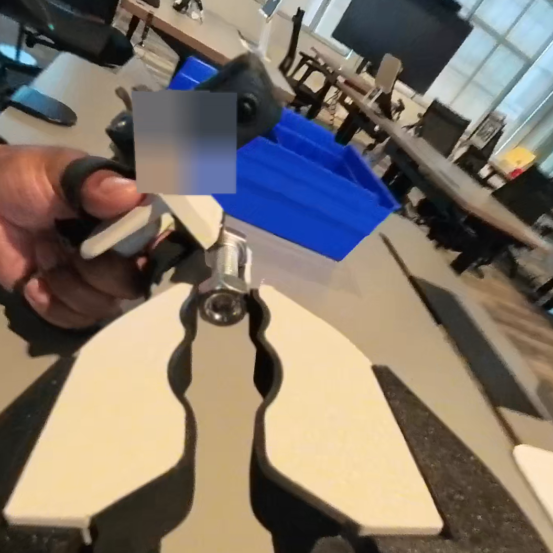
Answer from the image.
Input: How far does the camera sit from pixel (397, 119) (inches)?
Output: About 159 inches
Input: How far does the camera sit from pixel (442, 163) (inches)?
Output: About 128 inches
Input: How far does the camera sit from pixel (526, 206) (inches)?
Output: About 127 inches
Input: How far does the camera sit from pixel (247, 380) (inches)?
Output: About 12 inches
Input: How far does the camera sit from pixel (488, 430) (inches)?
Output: About 18 inches
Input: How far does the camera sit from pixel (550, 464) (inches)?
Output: About 18 inches
